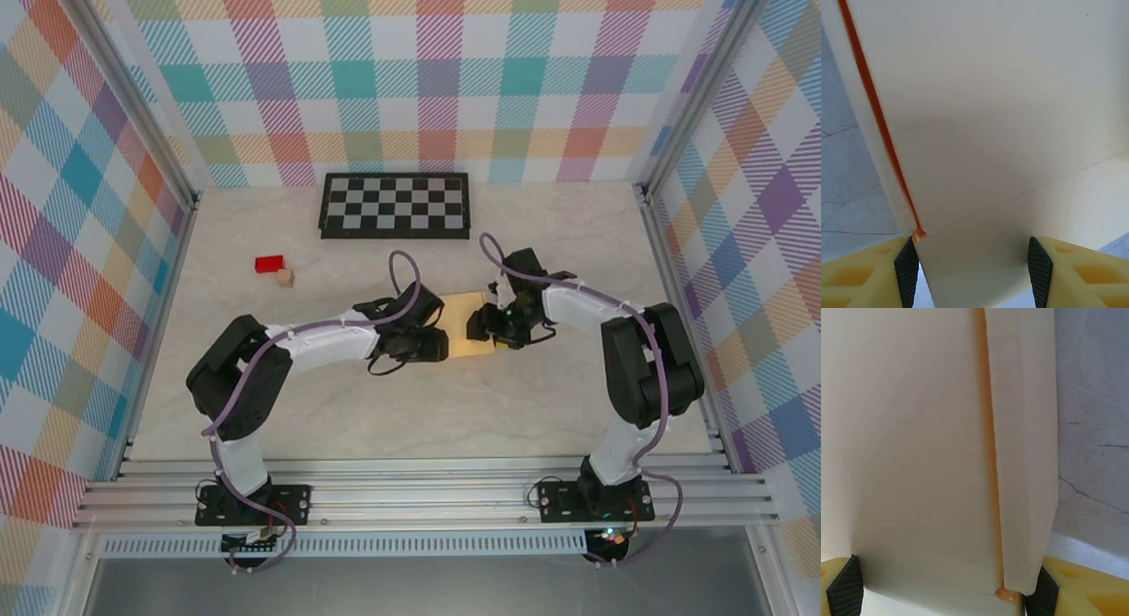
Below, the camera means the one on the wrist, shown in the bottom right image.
Query: How far is the box at (840, 415) in front of your fingers, counting only the gripper's forward direction?
Result: 1.0 cm
Query: How far must the end effector travel sideways and vertically to aim directly at the box at (840, 415)?
Result: Left: 2.6 cm, then up: 4.3 cm
